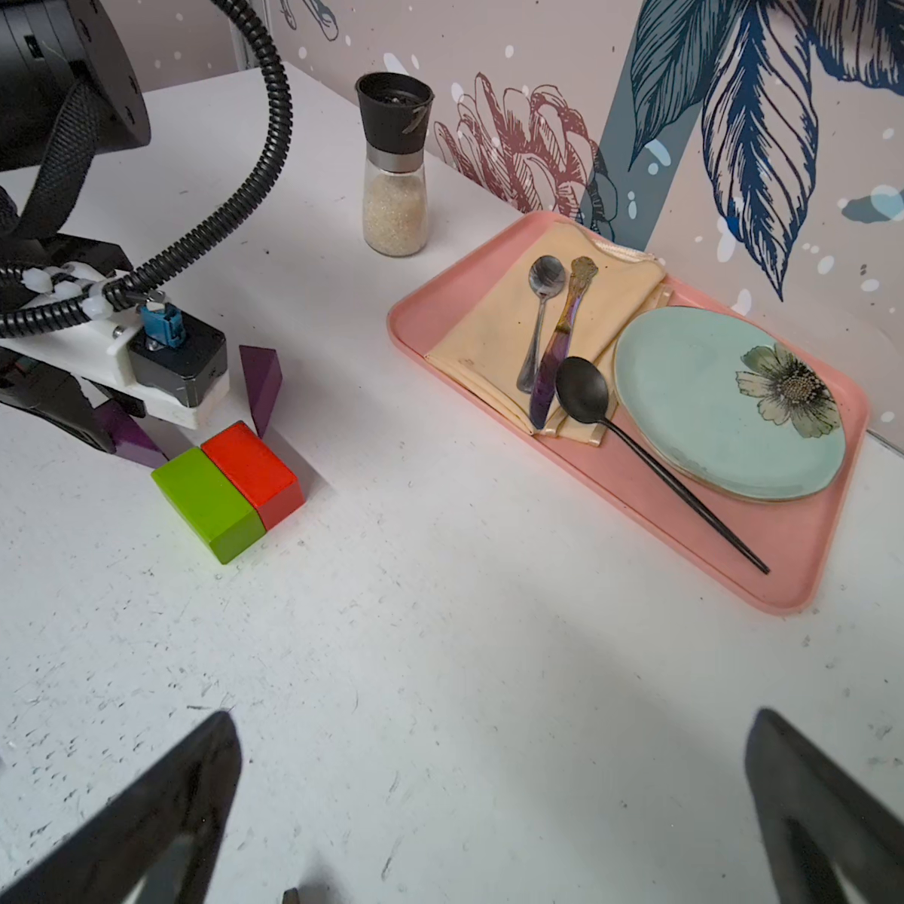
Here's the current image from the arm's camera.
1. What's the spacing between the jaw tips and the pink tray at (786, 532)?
approximately 0.358 metres
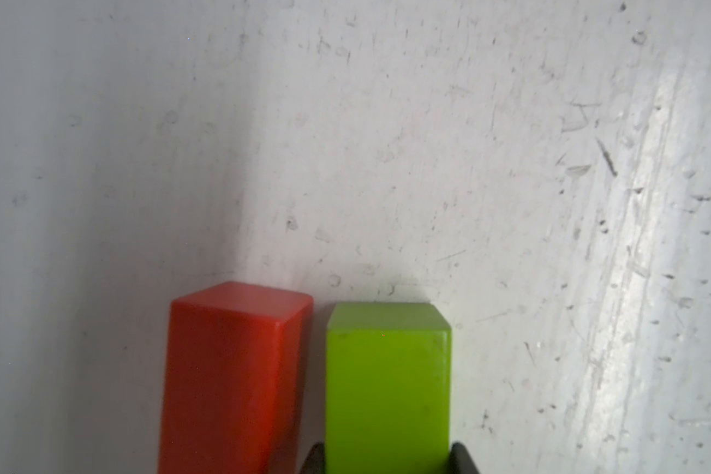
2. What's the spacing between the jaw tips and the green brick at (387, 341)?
approximately 0.033 metres
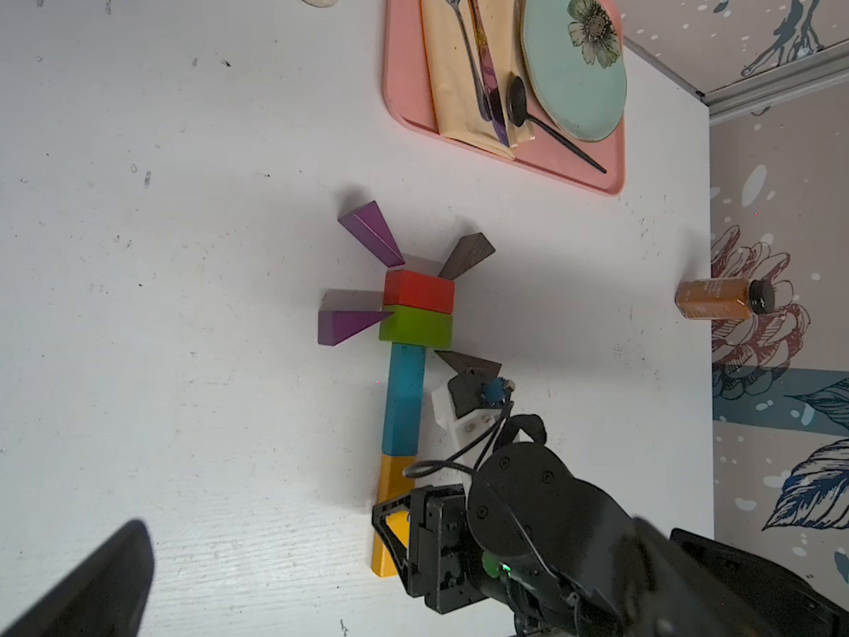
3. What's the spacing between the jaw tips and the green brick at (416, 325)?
approximately 0.324 metres
